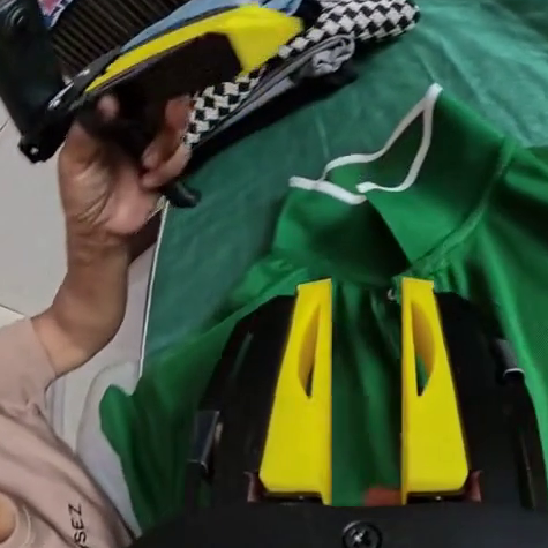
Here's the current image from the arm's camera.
The scene depth at point (x=520, y=66) is 0.25m.
The range from the camera to point (x=423, y=215) is 0.24m.
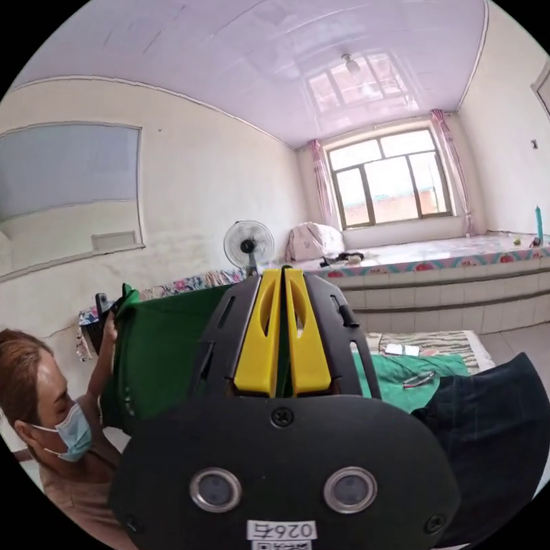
The scene depth at point (x=407, y=133) is 2.72m.
The range from the camera to point (x=436, y=289) is 1.38m.
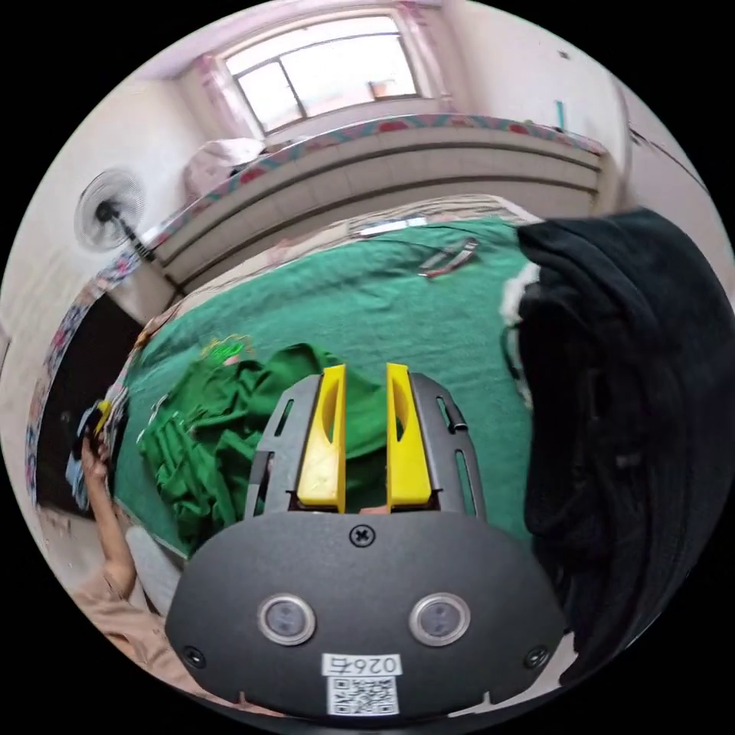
The scene depth at point (x=208, y=394) is 0.45m.
The range from the camera to point (x=426, y=186) is 1.07m.
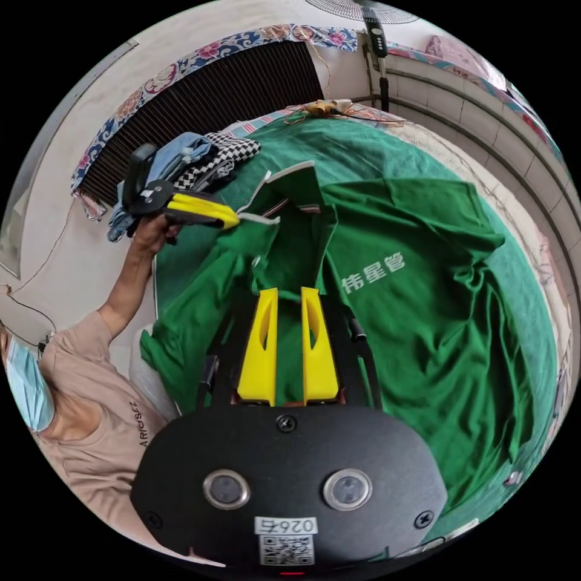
The scene depth at point (x=414, y=403) is 0.17m.
The range from the camera to point (x=152, y=281) is 0.43m.
